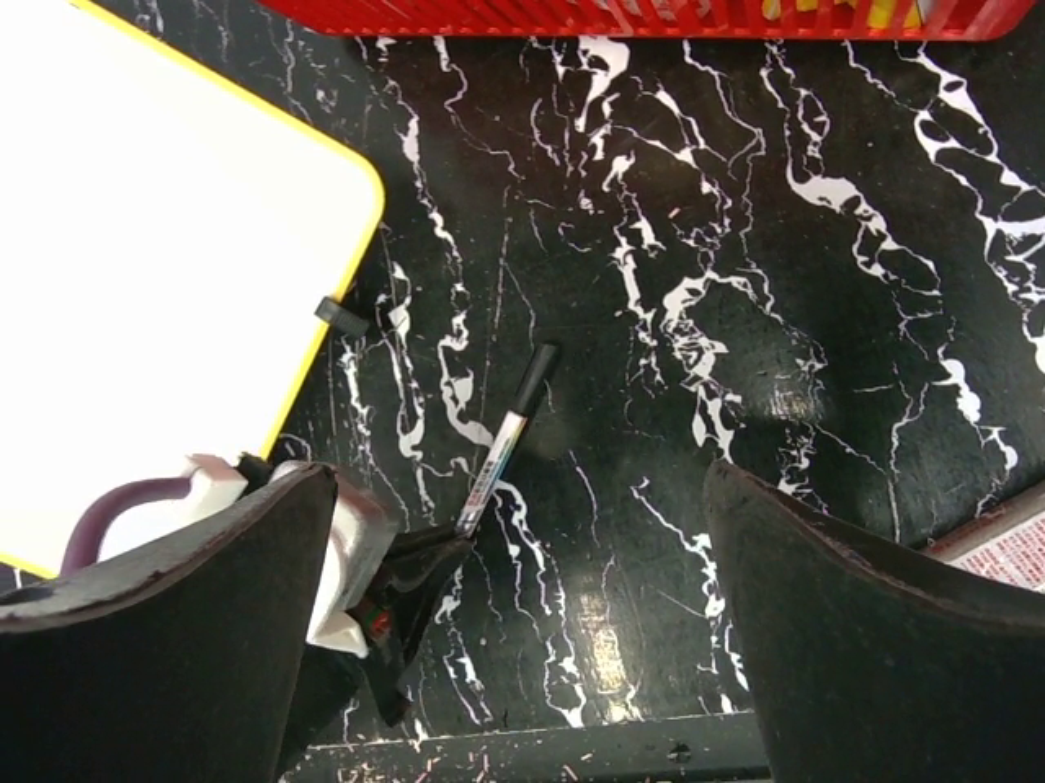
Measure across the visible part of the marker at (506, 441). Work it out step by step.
Real size ≈ 12.0 cm
Edges: (464, 535), (551, 343)
Size in pixels = √((551 - 464)² + (535 - 343)²) = 211 px
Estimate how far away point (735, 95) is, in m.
0.313
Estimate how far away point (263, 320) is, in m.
0.378
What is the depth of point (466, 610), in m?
0.378
